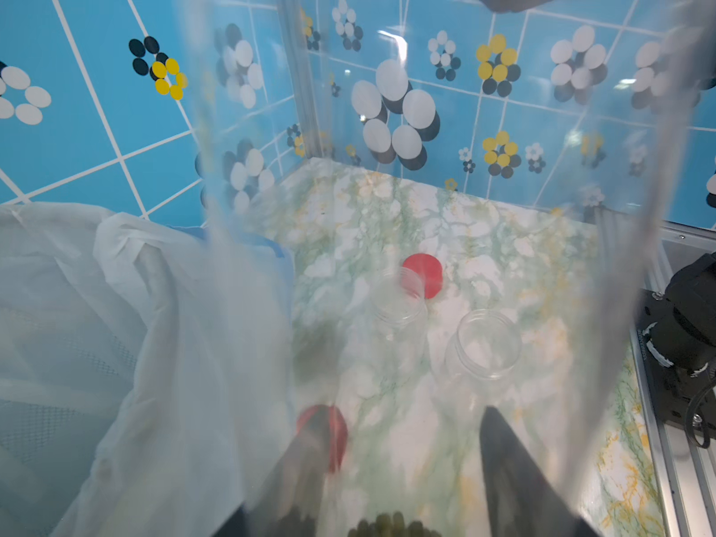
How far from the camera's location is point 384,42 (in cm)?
58.6

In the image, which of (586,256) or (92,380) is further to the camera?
(586,256)

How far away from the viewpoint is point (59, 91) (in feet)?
1.309

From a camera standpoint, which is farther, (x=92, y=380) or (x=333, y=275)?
(x=333, y=275)

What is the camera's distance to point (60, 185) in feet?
1.421

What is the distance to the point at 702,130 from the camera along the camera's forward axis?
1.396 ft

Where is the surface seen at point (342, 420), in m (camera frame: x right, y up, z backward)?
(-0.015, -0.170, -0.376)

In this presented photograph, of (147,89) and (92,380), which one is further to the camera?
(147,89)

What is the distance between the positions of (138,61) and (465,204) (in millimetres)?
592

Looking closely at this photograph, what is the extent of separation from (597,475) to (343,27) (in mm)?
796

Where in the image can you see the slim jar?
[400, 309]

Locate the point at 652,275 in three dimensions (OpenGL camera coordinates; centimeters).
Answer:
(51.3, -1.3, -45.6)

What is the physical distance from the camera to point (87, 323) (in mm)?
245

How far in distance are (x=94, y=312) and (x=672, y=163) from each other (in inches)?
31.86

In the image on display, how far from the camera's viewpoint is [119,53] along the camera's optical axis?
1.415ft

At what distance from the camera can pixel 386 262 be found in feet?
1.770

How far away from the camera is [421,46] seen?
1.824 ft

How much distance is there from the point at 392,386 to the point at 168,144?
49.7 cm
